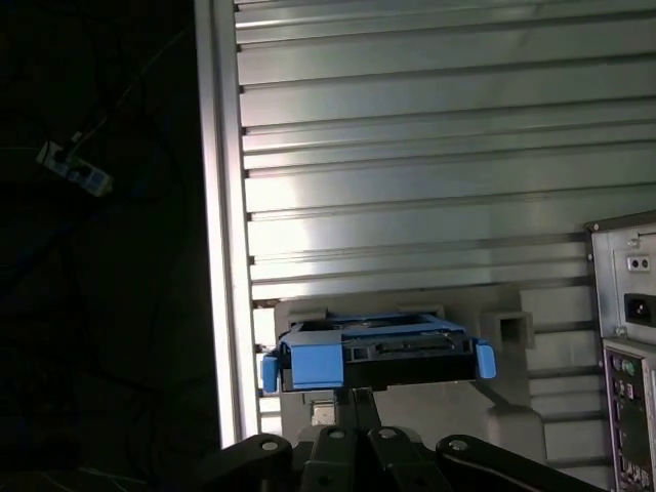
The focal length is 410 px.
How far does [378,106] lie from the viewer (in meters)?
0.372

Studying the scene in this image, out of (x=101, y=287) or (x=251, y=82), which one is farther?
(x=101, y=287)

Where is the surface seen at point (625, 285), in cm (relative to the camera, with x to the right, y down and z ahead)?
(24.6, 2.8, 33.2)

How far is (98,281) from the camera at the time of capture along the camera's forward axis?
1.204m

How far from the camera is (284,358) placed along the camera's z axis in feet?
0.687

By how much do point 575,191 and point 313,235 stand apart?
241 millimetres

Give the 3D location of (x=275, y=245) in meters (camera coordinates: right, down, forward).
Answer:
(-0.048, -0.005, 0.368)

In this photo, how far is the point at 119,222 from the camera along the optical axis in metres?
1.213

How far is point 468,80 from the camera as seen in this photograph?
1.215 feet

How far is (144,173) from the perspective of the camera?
122.1 cm

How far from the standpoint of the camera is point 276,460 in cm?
10.2

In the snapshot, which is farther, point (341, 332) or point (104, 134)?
point (104, 134)

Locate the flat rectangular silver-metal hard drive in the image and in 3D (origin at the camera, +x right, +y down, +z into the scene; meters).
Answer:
(373, 354), at (0.023, 0.053, 0.208)

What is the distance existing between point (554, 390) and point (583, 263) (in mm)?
116

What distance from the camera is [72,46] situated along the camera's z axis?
4.069ft

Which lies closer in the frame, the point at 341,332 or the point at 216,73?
the point at 341,332

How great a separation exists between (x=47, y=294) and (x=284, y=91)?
1.180 m

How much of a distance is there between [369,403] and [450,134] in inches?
11.56

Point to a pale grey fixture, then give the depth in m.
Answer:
(517, 427), 0.214 m
